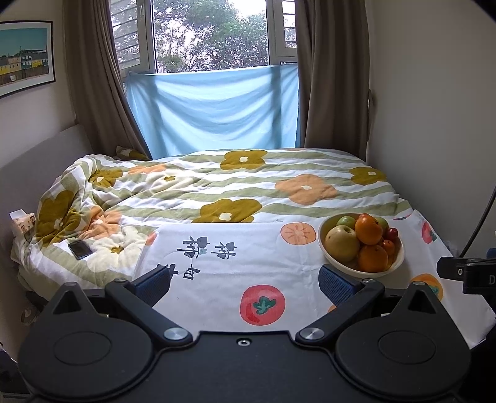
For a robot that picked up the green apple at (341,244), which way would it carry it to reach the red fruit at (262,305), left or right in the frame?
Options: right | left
left
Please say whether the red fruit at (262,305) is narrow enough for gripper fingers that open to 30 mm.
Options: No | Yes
No
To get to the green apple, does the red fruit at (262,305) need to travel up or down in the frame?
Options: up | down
up
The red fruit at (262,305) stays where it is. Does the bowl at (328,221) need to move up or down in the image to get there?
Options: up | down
down
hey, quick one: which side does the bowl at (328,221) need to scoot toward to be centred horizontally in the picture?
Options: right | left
left
